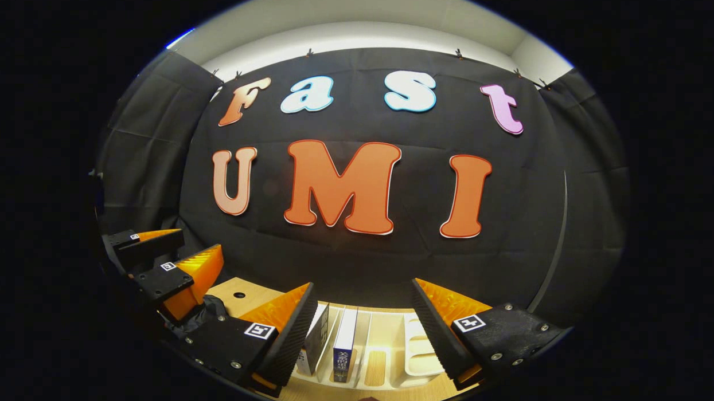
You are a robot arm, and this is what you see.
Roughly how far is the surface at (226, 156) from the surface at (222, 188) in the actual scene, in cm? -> about 15.5cm
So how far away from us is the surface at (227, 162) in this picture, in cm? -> about 61.8cm
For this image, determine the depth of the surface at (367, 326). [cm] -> about 35.4cm
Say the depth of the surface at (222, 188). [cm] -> about 63.3cm
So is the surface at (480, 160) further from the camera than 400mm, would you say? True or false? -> true
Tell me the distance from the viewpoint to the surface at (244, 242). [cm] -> about 65.5cm
